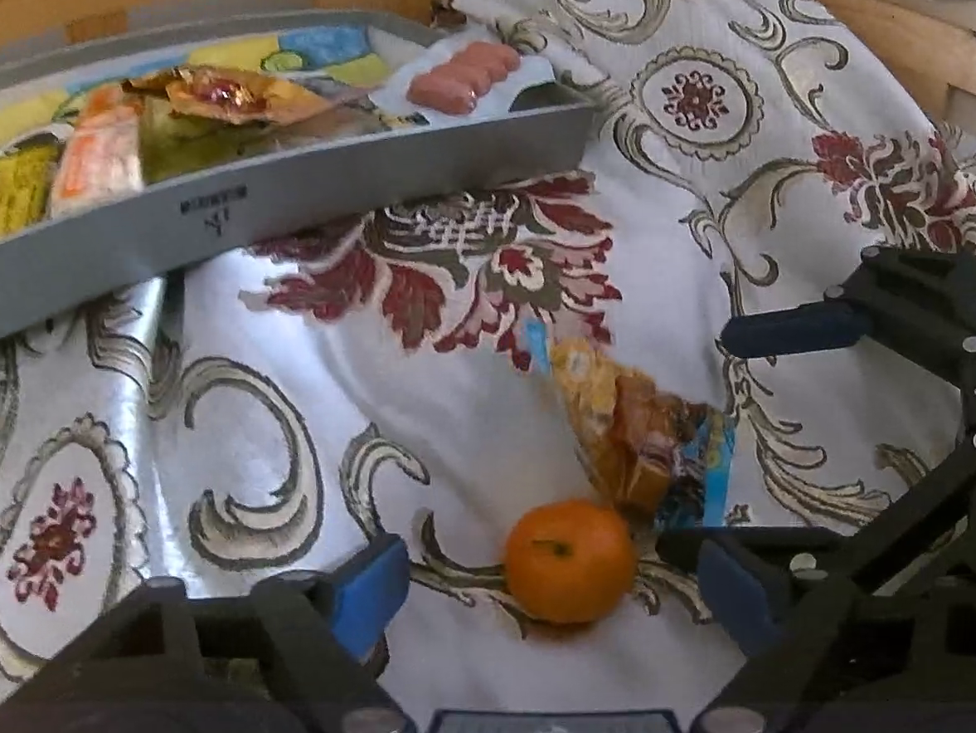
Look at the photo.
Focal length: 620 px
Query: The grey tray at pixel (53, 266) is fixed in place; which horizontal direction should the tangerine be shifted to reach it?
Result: left
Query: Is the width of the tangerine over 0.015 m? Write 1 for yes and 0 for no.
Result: 1
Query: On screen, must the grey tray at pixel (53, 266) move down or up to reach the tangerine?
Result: down
